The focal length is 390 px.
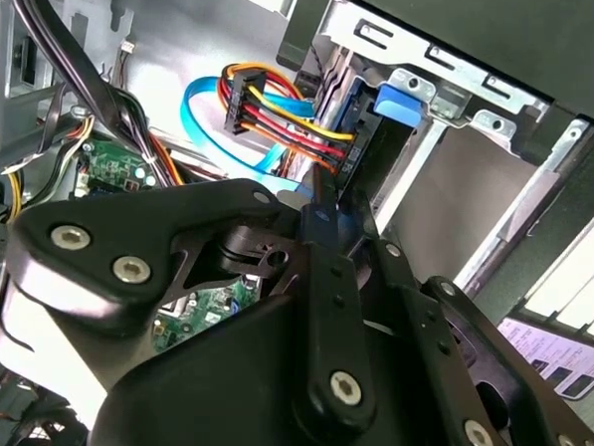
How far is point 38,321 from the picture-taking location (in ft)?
0.227

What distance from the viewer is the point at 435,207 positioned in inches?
10.20

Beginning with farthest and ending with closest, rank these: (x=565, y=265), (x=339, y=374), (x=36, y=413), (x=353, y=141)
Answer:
(x=565, y=265) → (x=36, y=413) → (x=353, y=141) → (x=339, y=374)

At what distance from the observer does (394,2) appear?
115 mm

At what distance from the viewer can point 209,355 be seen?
0.069 meters

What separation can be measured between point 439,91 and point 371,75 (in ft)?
0.085

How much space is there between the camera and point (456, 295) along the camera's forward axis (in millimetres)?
117

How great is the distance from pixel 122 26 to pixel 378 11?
0.549ft

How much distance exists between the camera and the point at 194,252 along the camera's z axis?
96 millimetres

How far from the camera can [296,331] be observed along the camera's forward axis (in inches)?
3.16

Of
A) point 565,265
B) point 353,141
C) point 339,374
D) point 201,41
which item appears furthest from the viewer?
point 565,265

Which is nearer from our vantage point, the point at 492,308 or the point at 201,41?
the point at 492,308

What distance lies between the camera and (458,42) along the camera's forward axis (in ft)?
0.390

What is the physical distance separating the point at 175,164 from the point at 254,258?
0.171 m

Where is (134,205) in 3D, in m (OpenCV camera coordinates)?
(-0.035, -0.004, 0.085)

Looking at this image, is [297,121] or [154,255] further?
[297,121]

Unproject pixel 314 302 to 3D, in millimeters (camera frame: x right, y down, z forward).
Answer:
(4, 16, 81)

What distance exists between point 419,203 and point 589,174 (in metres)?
0.152

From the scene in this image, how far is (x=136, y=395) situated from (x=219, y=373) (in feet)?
0.044

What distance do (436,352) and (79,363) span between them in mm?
68

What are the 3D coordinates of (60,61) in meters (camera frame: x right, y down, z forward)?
(-0.102, -0.070, 0.169)

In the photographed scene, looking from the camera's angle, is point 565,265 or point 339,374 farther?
point 565,265

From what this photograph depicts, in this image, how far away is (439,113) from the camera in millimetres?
150
